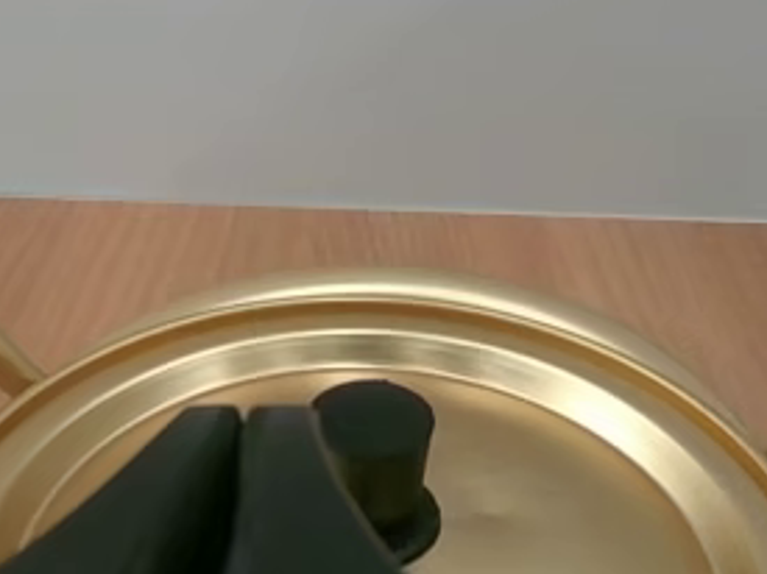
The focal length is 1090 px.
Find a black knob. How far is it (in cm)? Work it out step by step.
Pixel: (386, 452)
Edge pixels: (359, 382), (430, 546)
Span in pixels = √((430 - 359)² + (546 - 382)²) = 179 px
Physical span ≈ 3.4 cm
Depth = focal length × physical span / span in pixels = 1090 × 3.4 / 179 = 20.7 cm
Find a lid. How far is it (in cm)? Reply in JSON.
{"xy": [570, 525], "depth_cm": 21.7}
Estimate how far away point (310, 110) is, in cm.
42.3
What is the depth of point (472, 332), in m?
0.272
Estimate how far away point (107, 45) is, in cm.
41.1
